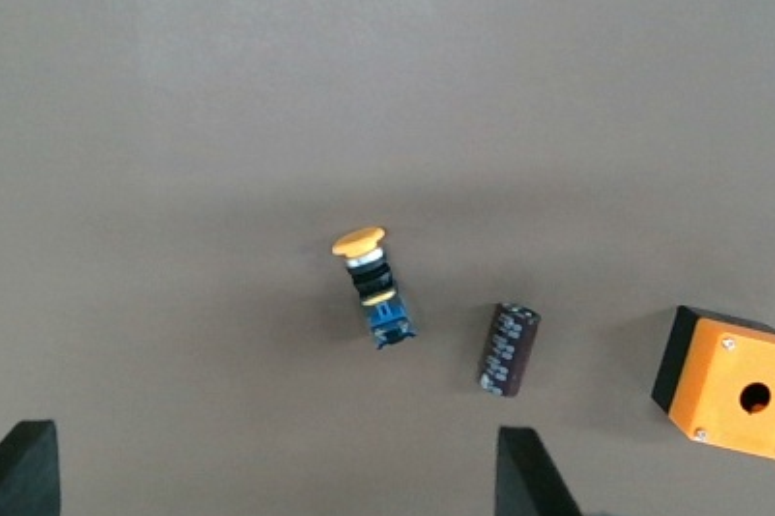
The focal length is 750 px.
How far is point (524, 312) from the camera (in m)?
0.53
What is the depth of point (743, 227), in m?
0.54
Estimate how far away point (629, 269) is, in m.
0.54
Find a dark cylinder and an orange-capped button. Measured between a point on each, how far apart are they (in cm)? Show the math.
Dark cylinder: pixel (513, 346), depth ≈ 52.5 cm
Orange-capped button: pixel (370, 283), depth ≈ 51.9 cm
Difference in the image plane ≈ 11.1 cm
Depth difference = 52.5 − 51.9 = 0.6 cm
Distance = √(difference in the image plane² + depth difference²) = √(11.1² + 0.6²) = 11.1 cm
